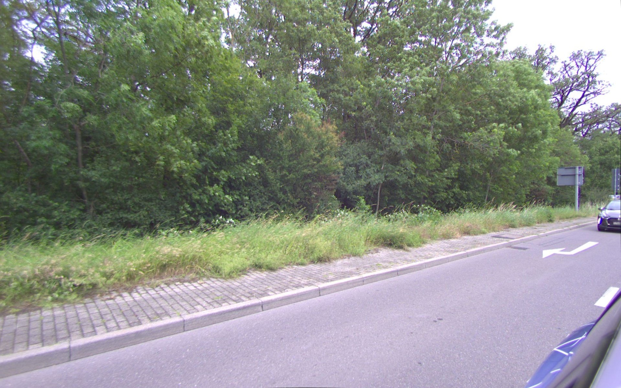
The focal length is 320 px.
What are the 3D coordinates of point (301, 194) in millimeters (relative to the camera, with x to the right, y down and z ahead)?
(-178, 152, 12171)

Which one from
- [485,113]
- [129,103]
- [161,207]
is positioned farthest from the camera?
[485,113]

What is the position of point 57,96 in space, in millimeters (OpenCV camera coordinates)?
(-5978, -2171, 7697)

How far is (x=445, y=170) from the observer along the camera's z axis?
19394 mm

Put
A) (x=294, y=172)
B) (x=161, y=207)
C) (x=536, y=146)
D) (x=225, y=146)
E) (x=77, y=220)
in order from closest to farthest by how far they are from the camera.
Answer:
(x=77, y=220) < (x=161, y=207) < (x=225, y=146) < (x=294, y=172) < (x=536, y=146)

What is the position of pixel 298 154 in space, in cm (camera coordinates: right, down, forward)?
(-28, -129, 1186)

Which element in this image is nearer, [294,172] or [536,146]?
[294,172]

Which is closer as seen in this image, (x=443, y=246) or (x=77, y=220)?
(x=443, y=246)

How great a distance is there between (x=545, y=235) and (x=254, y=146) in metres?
11.9

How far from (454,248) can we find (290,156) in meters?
6.67

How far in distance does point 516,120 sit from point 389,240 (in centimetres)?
1789

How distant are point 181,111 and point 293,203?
517 centimetres

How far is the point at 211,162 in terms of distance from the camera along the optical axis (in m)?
10.6

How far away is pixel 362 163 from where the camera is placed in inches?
694

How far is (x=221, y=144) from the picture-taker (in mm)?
10875

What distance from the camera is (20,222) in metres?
9.24

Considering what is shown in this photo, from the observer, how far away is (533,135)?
20283mm

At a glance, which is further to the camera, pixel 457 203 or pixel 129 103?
pixel 457 203

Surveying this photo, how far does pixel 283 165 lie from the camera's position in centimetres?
1192

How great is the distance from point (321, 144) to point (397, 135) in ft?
26.3

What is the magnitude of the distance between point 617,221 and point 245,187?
16.2 metres

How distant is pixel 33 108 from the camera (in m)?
9.11

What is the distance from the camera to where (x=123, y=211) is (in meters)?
9.58
